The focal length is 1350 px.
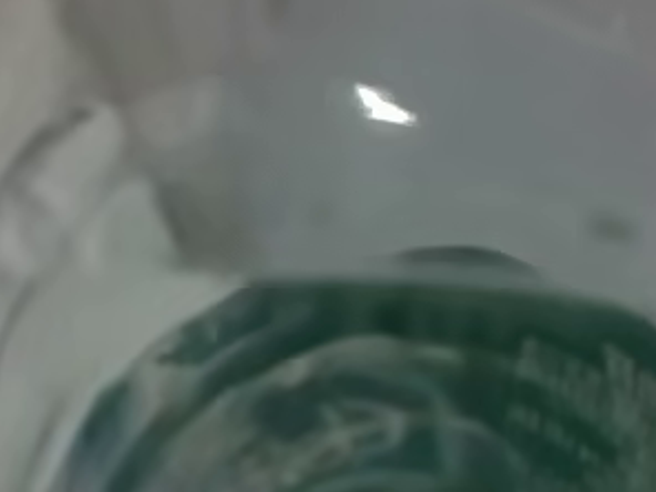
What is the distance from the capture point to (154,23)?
0.296 meters

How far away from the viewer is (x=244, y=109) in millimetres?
296

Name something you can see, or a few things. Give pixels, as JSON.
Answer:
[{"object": "drink", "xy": [406, 459]}]

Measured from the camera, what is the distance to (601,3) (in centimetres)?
30.5

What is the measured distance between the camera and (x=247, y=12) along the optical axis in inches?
11.71

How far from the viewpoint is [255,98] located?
29.6cm
